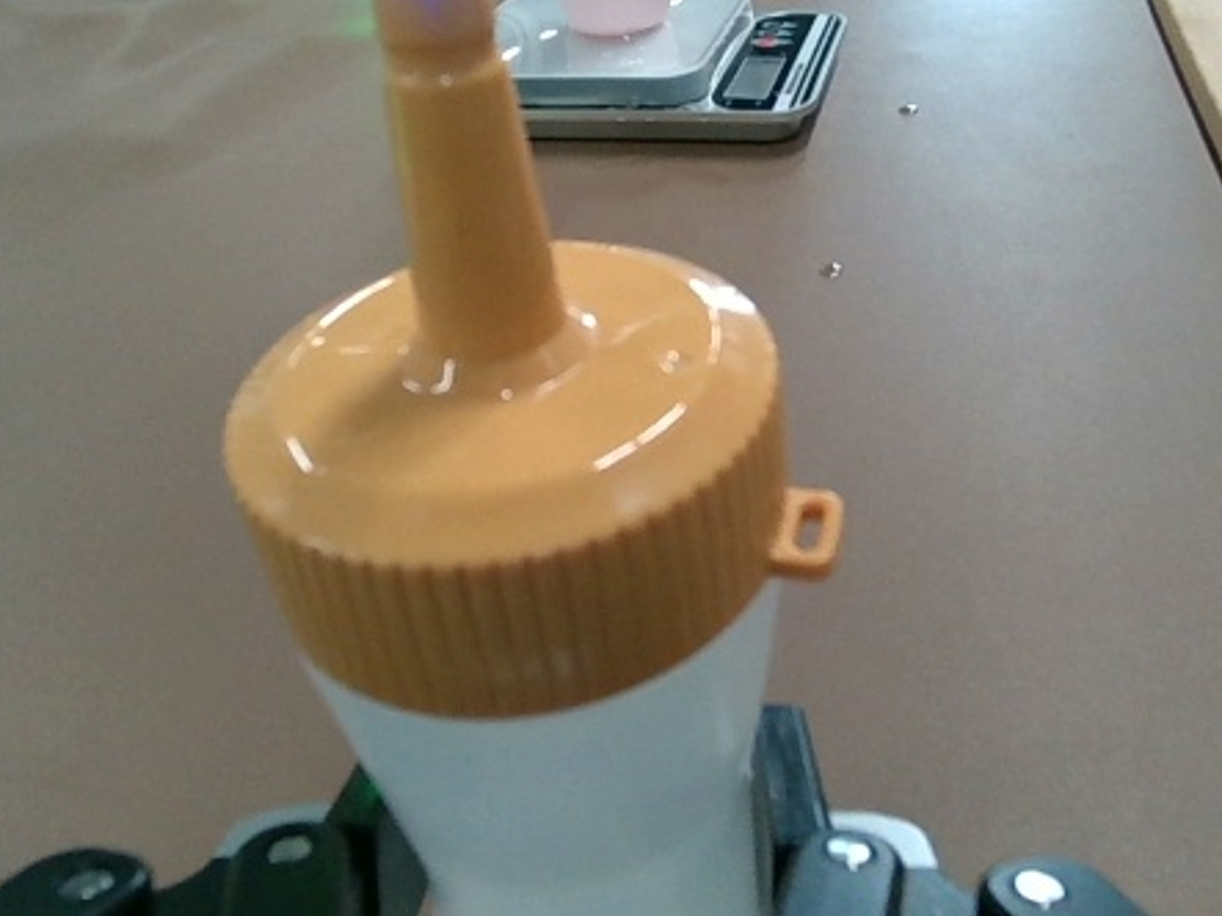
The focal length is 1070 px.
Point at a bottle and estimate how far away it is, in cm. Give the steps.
Pixel: (506, 464)
Endpoints: (273, 580), (779, 382)
Size in pixels = sqrt((779 - 273)**2 + (580 - 382)**2) = 543 px
Real size ~ 4.5 cm
Distance from the camera = focal length * real size / size in pixels = 1070 * 4.5 / 543 = 8.9 cm
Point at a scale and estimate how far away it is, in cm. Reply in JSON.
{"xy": [718, 73], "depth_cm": 54.1}
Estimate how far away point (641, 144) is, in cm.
53.1
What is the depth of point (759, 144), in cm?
51.7
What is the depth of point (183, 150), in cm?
58.2
